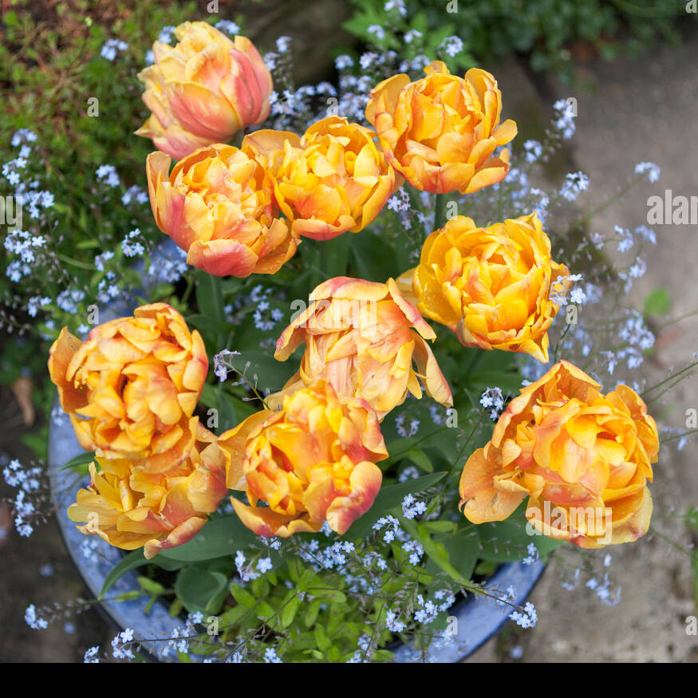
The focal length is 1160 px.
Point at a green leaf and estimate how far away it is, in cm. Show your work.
Location: (213, 541)
Opposite edges: (166, 558), (249, 530)
Size in the image = √((249 − 166)² + (558 − 530)²) = 88 px
Physical size ≈ 5.4 cm
Depth = focal length × physical size ÷ size in the image = 1160 × 5.4 ÷ 88 = 71.2 cm
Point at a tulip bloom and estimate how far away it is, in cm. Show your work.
Location: (568, 461)
Opposite edges: (460, 478), (657, 448)
Size in the image = √((657 − 460)² + (478 − 448)²) = 199 px
Physical size ≈ 10.4 cm
Depth = focal length × physical size ÷ size in the image = 1160 × 10.4 ÷ 199 = 60.6 cm
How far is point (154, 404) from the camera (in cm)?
58.9
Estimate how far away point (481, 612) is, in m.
0.814
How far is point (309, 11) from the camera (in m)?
1.092
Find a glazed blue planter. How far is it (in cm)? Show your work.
Location: (161, 624)
Opposite edges: (53, 503), (498, 628)
Size in the image = √((498 − 53)² + (628 − 503)²) = 462 px
Physical size ≈ 32.6 cm
Depth = focal length × physical size ÷ size in the image = 1160 × 32.6 ÷ 462 = 81.9 cm
